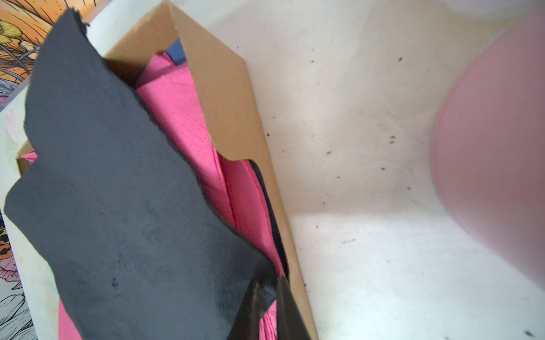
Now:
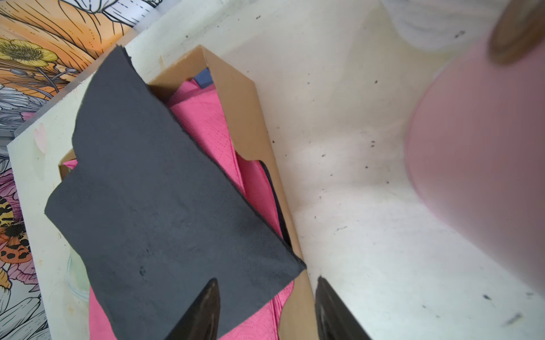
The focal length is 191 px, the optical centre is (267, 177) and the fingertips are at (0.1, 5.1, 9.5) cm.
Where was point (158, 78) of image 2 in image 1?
[117, 50]
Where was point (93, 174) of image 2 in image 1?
[55, 170]
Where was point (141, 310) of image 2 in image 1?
[116, 325]
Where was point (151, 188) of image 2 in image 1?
[119, 190]
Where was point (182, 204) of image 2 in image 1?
[152, 212]
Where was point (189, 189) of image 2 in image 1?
[162, 194]
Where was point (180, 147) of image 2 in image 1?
[149, 141]
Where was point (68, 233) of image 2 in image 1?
[31, 237]
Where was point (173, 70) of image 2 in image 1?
[135, 39]
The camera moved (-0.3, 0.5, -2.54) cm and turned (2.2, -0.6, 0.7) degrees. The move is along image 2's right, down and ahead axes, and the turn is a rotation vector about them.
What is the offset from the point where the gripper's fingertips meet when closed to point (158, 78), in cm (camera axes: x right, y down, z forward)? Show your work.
In image 1: (117, 50)
Lens distortion: small
With the camera's turn undone = (117, 50) rotated by (-2.2, 0.6, -0.7) degrees = (122, 63)
Parallax in x = 122 - 158 = -36 px
Pixels from centre = 122 - 267 = -145 px
Depth = (focal length * move right - pixels from centre * move ahead) / parallax = (191 * (-0.3) - (-145) * (-2.54)) / (-36) = (-57.3 - 368.3) / (-36) = -425.6 / (-36) = 11.8 cm
Right of the camera ~ -6.8 cm
Down from the camera ~ -5.7 cm
Offset = (right, down, depth) - fingertips = (-6.8, -5.7, 11.8) - (0.1, 5.1, 9.5) = (-6.9, -10.8, 2.3) cm
If I closed now, would that point be between the fingertips? no
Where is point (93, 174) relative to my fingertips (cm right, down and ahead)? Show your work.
In image 1: (55, 170)
Lens distortion: small
With the camera's turn undone = (55, 170) rotated by (-2.2, 0.6, -0.7) degrees = (59, 180)
Parallax in x = 59 - 93 = -34 px
Pixels from centre = 59 - 267 = -208 px
Depth = (focal length * move right - pixels from centre * move ahead) / parallax = (191 * (-0.3) - (-208) * (-2.54)) / (-34) = (-57.3 - 528.32) / (-34) = -585.62 / (-34) = 17.2 cm
Right of the camera = (x - centre x) * depth / focal length = (93 - 267) * 17.2 / 191 = -15.7 cm
Down from the camera = (y - centre y) * depth / focal length = (174 - 177) * 17.2 / 191 = -0.3 cm
Offset = (right, down, depth) - fingertips = (-15.7, -0.3, 17.2) - (0.1, 5.1, 9.5) = (-15.8, -5.4, 7.7) cm
If I closed now, would that point be between the fingertips? no
